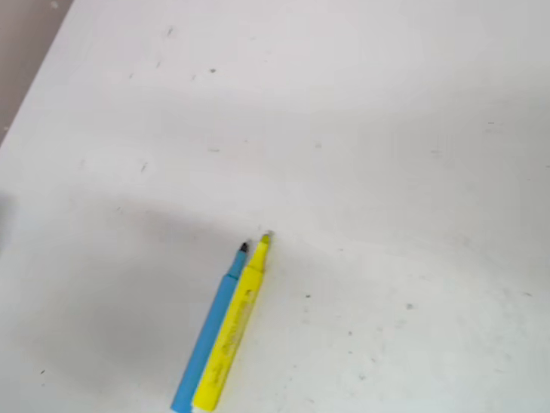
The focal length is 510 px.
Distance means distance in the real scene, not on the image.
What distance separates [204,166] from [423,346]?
0.235 meters

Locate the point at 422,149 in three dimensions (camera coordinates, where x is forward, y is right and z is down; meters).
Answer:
(0.342, 0.100, -0.037)

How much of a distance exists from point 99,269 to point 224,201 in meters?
0.143

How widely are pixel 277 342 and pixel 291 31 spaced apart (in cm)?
25.2

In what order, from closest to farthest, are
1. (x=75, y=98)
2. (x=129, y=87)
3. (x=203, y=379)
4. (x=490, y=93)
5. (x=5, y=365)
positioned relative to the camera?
(x=490, y=93) → (x=203, y=379) → (x=5, y=365) → (x=129, y=87) → (x=75, y=98)

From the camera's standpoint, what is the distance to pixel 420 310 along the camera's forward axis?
12.15 inches

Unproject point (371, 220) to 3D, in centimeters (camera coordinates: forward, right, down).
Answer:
(34.5, 6.6, 0.8)

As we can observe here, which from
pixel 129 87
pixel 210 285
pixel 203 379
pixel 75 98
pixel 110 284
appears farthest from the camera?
pixel 75 98

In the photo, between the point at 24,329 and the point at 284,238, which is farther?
the point at 24,329

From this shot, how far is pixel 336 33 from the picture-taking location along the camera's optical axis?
16.45 inches

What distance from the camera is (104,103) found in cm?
56.3

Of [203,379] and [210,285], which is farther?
[210,285]

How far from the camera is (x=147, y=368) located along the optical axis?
0.406m

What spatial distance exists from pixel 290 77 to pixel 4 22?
48.9cm

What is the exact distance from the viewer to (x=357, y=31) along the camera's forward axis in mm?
406

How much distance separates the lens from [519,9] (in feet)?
1.106

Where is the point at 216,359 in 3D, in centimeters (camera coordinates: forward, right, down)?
(35.9, -4.0, 9.7)

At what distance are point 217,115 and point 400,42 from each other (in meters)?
0.173

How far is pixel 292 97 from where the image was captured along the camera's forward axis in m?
0.420

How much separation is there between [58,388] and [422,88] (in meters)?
0.378

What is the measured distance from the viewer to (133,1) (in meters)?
0.611

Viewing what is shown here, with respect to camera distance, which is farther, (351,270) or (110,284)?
(110,284)

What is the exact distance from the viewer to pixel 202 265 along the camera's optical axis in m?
0.411
